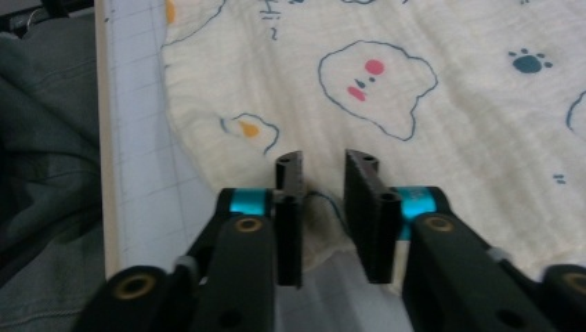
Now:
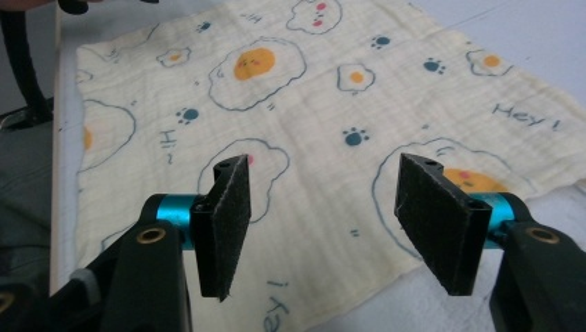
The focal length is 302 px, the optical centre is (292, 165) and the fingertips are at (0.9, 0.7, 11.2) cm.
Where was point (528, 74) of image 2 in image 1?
out of view
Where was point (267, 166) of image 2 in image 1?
[406, 80]
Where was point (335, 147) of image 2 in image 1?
[499, 71]
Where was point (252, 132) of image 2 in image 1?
[378, 34]
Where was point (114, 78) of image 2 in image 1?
out of view
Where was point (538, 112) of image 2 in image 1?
out of view
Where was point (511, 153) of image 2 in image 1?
out of view
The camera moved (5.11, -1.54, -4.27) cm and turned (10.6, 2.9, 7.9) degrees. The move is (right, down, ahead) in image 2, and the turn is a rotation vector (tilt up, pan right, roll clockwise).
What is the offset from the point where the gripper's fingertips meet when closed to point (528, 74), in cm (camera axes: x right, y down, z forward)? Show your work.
Match in image 1: out of view, so can't triangulate
Depth ≈ 19.6 cm
Right of the camera ≈ 15.5 cm
Down from the camera ≈ -6.0 cm
From the fingertips = (right, down, depth) − fingertips = (15.5, -6.0, 19.6) − (0.9, 0.7, 11.2) = (14.6, -6.7, 8.4) cm
Between the fingers? no
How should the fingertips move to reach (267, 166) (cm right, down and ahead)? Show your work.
Match in image 1: (406, 80)
Lens distortion: small
Corrected for the turn = (406, 80) rotated by (-10.6, -2.9, -7.9) degrees = (377, 126)
Parallax in x = 377 − 267 = 110 px
Pixels from centre = 377 − 292 = 85 px
Depth = (focal length × move right − pixels from centre × move ahead) / parallax = (302 × 5.11 − 85 × (-4.27)) / 110 = (1543.22 − (-362.95)) / 110 = 1906.17 / 110 = 17.3 cm
Right of the camera = (x − centre x) × depth / focal length = (267 − 292) × 17.3 / 302 = -1.4 cm
Down from the camera = (y − centre y) × depth / focal length = (166 − 165) × 17.3 / 302 = 0.1 cm
From the fingertips = (right, down, depth) − fingertips = (-1.4, 0.1, 17.3) − (0.9, 0.7, 11.2) = (-2.3, -0.6, 6.1) cm
Between the fingers? no
